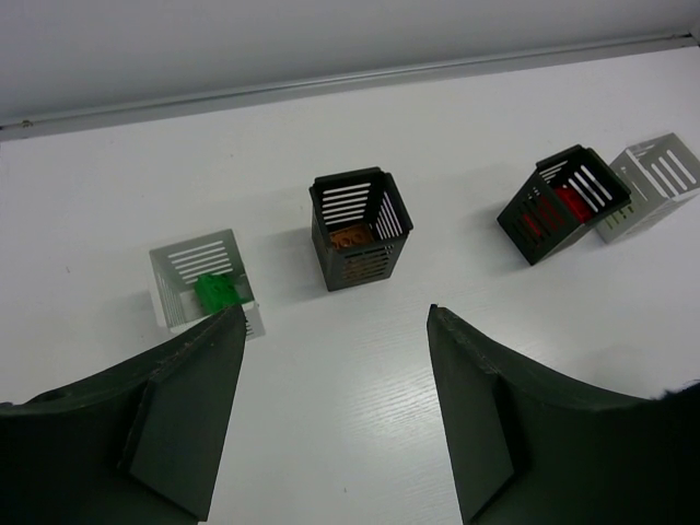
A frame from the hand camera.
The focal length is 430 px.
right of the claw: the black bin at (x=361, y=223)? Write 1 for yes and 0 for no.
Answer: 1
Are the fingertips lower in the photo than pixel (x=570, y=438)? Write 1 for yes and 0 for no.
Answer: 0.
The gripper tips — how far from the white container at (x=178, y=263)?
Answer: The fingertips are 30.4 centimetres from the white container at (x=178, y=263).
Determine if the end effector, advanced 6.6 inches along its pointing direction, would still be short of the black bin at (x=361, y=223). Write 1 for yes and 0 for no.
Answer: 1
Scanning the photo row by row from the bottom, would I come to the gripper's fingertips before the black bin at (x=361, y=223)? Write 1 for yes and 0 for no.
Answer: 1.
